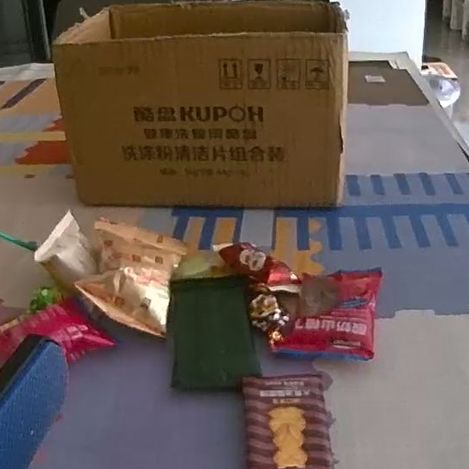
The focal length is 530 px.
Question: If only a small patch of counter is free, is the brown cardboard box at (193, 103) the worse one to put there rather than the dark green packet at (208, 311)? Return JSON.
Answer: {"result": "yes"}

Question: If held right in front of the wrist camera, which would block less of the view, the brown cardboard box at (193, 103) or the dark green packet at (208, 311)? Return JSON.
Answer: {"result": "the dark green packet"}

